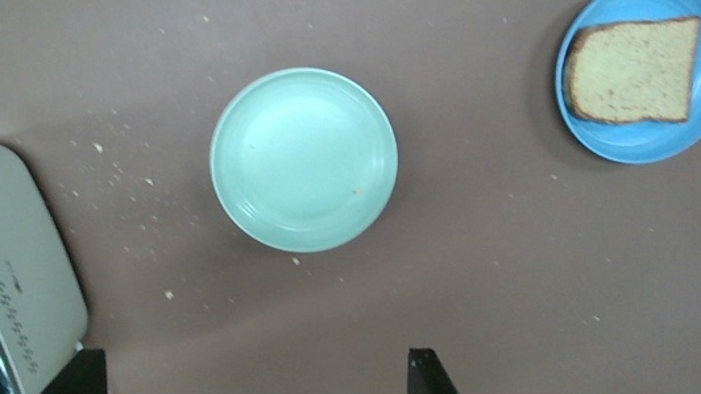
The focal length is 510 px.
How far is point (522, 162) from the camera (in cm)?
58.1
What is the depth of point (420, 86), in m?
0.56
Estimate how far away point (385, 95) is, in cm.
55.8
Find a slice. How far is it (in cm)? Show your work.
Pixel: (627, 69)
Edge pixels: (632, 21), (634, 121)
Span in the image = √((634 - 632)² + (121 - 21)²) = 100 px
Real span ≈ 10.7 cm
Depth = focal length × real span / span in the image = 510 × 10.7 / 100 = 54.6 cm
